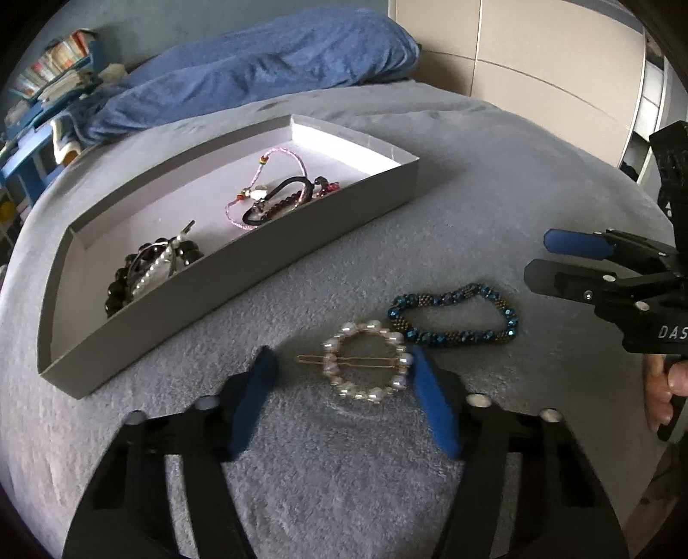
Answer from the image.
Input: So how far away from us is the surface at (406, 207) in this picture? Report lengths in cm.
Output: Roughly 19.5 cm.
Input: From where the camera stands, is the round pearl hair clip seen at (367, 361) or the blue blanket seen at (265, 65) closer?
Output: The round pearl hair clip sits closer.
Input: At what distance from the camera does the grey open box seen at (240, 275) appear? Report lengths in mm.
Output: About 131 mm.
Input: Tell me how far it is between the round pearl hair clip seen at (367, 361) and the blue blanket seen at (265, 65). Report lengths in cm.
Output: I get 95.5 cm.
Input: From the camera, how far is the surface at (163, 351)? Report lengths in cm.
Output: Roughly 11.6 cm from the viewpoint.
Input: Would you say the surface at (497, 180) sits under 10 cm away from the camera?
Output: no
